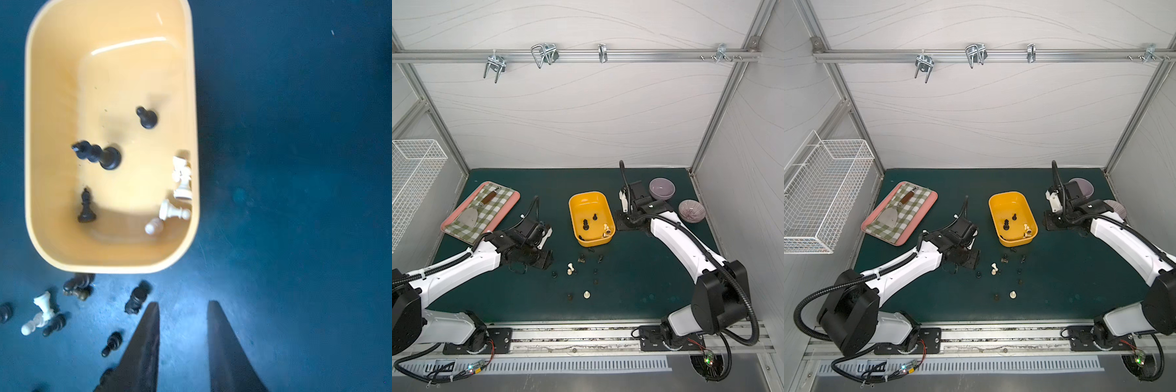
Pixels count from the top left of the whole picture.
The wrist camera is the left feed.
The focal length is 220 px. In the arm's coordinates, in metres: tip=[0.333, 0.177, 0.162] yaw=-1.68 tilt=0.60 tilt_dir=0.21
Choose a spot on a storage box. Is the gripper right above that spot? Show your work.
Storage box: at (46, 132)
Going straight down, the gripper lands at: (205, 254)
Error right in the image ≈ -0.157 m
Error up in the image ≈ 0.119 m
Image right, in the arm's axes = (cos(yaw), sin(yaw)) = (cos(-1.68), sin(-1.68)) = (-0.109, -0.994)
Image up, in the arm's axes = (-sin(yaw), cos(yaw)) = (0.994, -0.109)
Move = error right · image right + error up · image up = -0.157 · (-0.109, -0.994) + 0.119 · (0.994, -0.109) = (0.135, 0.143) m
Goal = tip + move = (0.333, 0.177) + (0.135, 0.143) = (0.468, 0.320) m
Length of the move = √(0.135² + 0.143²) = 0.197 m
Lined up (within 0.02 m)? 0.197 ≥ 0.02, so no
